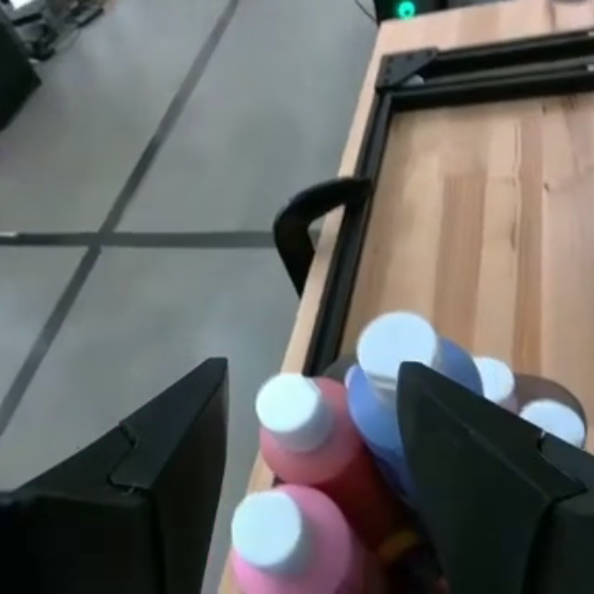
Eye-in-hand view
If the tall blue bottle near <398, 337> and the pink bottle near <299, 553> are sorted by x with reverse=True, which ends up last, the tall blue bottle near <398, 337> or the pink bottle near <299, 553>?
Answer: The pink bottle
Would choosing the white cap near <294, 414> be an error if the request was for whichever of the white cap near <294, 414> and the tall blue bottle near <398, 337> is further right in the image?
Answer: Yes
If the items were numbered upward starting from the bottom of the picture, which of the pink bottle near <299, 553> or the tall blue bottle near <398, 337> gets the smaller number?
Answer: The pink bottle
